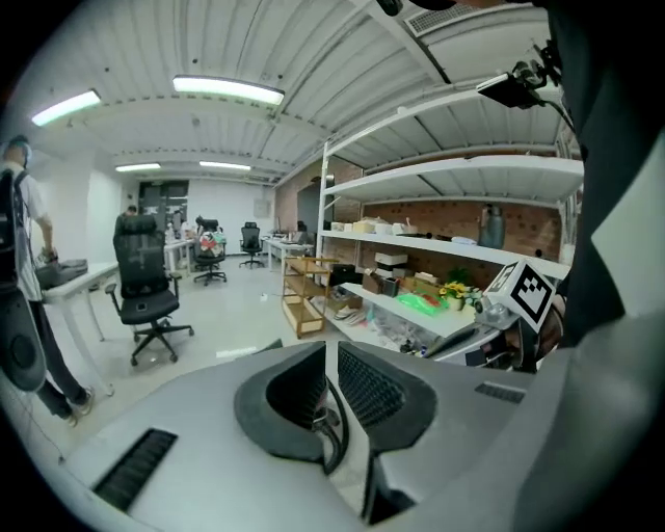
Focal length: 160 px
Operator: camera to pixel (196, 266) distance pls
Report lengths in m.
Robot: 3.07
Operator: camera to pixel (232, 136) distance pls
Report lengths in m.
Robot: 2.41
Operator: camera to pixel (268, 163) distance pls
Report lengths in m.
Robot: 3.79
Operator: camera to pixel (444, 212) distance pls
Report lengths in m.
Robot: 1.21
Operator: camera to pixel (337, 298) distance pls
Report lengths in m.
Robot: 1.61
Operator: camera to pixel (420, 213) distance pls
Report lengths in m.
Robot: 1.41
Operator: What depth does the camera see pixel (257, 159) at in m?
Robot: 3.58
